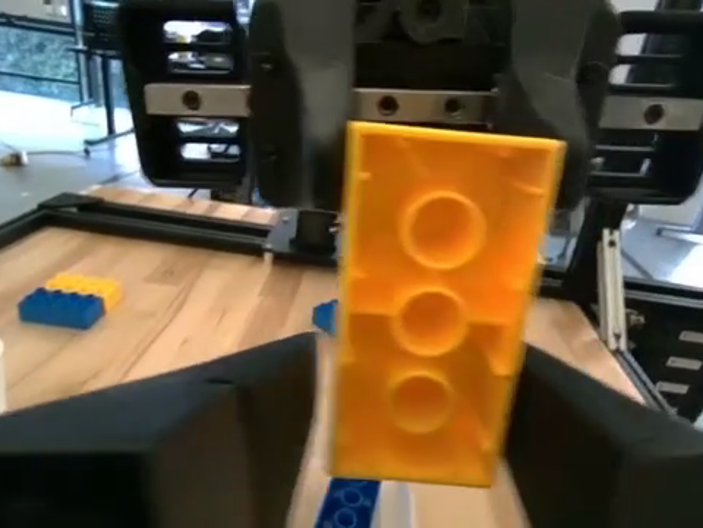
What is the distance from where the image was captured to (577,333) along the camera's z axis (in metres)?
0.573

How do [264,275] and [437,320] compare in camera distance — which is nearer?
[437,320]

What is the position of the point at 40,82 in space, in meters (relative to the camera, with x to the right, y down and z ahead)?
(-2.787, -1.621, 4.243)

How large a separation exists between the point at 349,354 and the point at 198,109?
4.23 inches

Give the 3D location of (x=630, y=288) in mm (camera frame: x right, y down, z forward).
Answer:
(398, 34, 668)

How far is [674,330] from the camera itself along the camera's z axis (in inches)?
25.60

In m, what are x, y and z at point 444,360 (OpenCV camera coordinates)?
(0.016, 0.017, 0.082)

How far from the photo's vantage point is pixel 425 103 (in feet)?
0.480

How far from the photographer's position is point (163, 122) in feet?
0.495

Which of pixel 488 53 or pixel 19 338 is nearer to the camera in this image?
pixel 488 53

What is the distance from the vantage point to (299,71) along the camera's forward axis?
0.119m

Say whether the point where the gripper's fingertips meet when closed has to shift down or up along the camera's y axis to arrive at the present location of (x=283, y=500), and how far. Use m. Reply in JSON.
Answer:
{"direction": "down", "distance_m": 0.018}

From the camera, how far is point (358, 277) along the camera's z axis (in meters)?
0.081

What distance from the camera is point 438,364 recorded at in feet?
0.271

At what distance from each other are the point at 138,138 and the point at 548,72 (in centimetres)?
12.2

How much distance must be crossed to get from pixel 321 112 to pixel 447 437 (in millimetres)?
76

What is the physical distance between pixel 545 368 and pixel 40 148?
431.6 centimetres

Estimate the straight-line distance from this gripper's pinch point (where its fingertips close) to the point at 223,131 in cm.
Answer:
9.5

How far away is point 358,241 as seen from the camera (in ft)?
0.261

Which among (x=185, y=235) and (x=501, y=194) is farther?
(x=185, y=235)

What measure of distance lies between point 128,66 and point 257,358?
0.351ft

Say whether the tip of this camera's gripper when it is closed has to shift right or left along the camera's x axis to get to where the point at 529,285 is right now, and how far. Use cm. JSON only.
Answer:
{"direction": "right", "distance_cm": 1.9}

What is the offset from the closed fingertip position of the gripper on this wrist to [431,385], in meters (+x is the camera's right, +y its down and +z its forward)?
(0.003, 0.001, -0.026)

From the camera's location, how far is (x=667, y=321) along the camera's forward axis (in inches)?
25.53

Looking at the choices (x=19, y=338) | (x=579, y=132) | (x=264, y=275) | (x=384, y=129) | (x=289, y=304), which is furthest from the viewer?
(x=264, y=275)

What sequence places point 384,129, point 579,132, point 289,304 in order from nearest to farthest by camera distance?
point 384,129, point 579,132, point 289,304
